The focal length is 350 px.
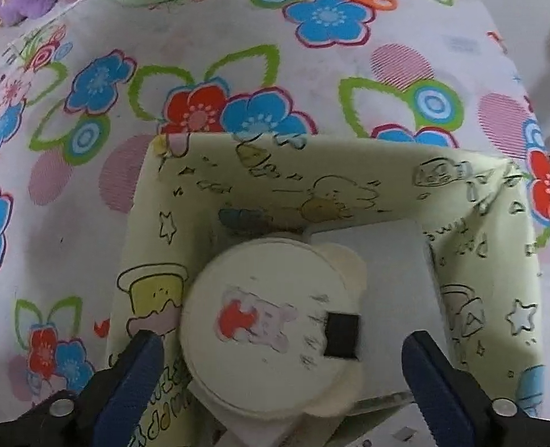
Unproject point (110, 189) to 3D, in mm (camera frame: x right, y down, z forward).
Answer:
(-123, -26, 241)

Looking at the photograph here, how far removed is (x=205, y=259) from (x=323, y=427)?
10.4 centimetres

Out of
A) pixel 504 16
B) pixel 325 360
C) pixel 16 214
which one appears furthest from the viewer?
pixel 504 16

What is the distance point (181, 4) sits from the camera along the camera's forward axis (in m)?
0.308

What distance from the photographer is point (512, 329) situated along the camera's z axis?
0.335ft

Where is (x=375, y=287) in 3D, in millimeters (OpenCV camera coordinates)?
(42, 27, 141)

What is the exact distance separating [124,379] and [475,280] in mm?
137

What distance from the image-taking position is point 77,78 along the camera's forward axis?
0.290m

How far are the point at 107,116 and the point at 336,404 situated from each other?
0.275 m

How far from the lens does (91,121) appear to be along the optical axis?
266 mm

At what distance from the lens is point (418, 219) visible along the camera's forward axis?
15.7 cm

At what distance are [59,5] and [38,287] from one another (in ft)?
1.341

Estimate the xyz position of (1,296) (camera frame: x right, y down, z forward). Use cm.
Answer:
(-23.1, 5.7, 22.4)

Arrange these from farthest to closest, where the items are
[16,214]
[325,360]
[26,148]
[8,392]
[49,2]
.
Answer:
1. [49,2]
2. [26,148]
3. [16,214]
4. [8,392]
5. [325,360]

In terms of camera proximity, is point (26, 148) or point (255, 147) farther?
point (26, 148)

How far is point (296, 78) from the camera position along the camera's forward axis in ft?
0.839

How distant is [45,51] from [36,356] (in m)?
0.347

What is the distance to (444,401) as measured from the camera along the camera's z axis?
0.075 metres

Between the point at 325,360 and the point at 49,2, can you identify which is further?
the point at 49,2

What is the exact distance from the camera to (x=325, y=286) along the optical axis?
133 mm

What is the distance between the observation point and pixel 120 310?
11.1cm

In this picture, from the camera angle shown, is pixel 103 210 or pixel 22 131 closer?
pixel 103 210

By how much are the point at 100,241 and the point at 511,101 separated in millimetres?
346
